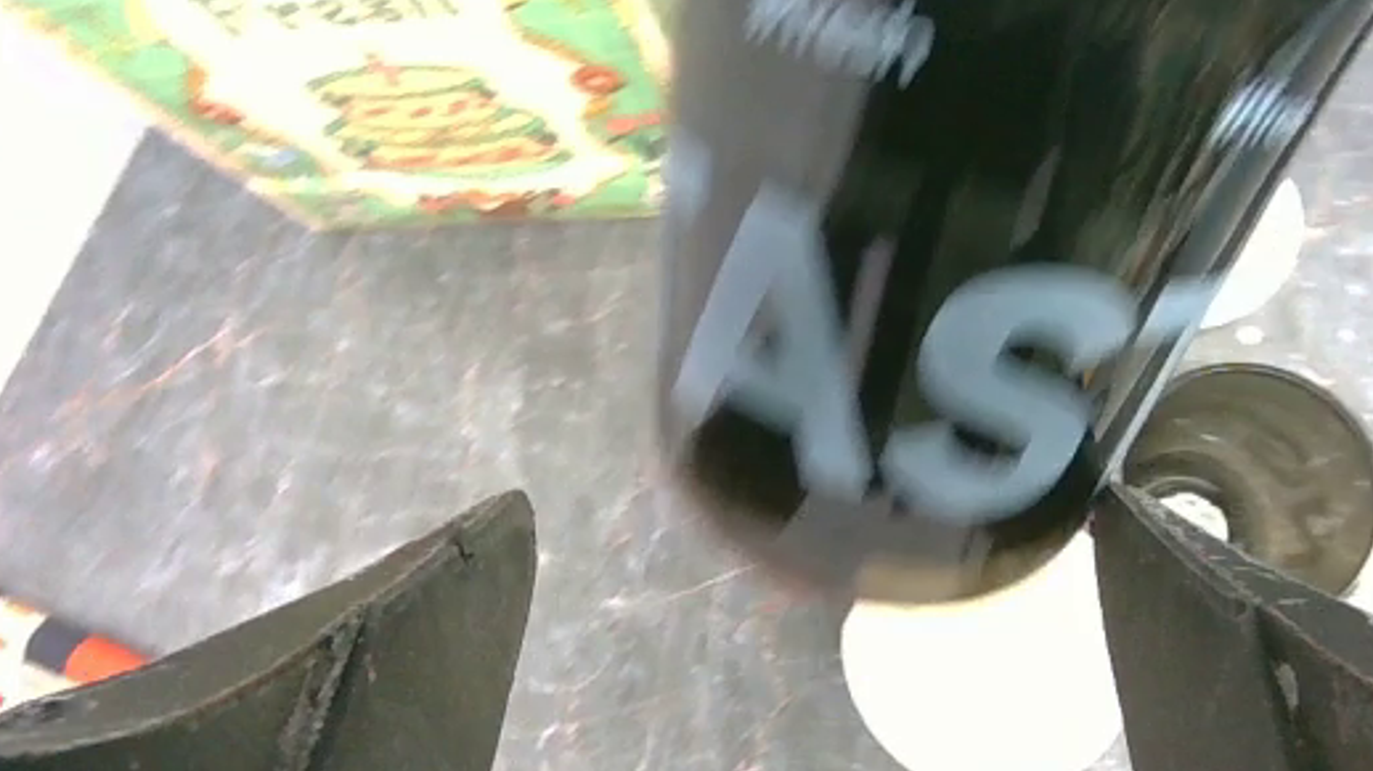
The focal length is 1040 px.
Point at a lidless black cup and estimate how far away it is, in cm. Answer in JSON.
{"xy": [1016, 22], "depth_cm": 9.0}
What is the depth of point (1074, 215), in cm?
10.2
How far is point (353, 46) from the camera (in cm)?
35.4
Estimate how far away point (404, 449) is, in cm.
47.2
